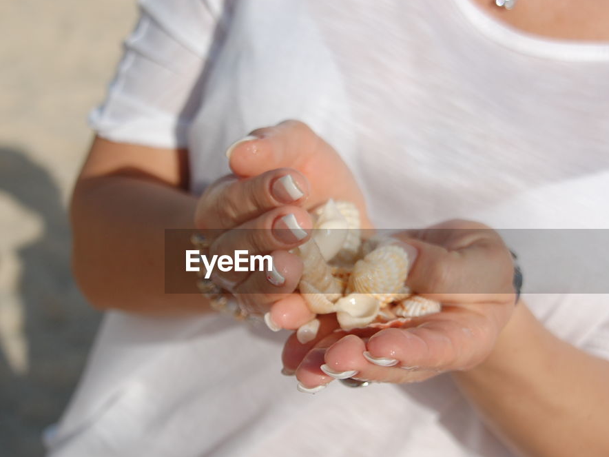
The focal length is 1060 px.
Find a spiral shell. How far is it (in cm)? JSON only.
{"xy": [318, 280], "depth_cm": 67.5}
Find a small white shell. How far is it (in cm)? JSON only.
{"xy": [351, 234], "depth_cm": 72.6}
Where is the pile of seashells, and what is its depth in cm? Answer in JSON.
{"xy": [354, 273], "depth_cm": 69.2}
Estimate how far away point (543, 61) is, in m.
0.78
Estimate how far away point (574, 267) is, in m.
0.76
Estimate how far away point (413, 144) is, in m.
0.77
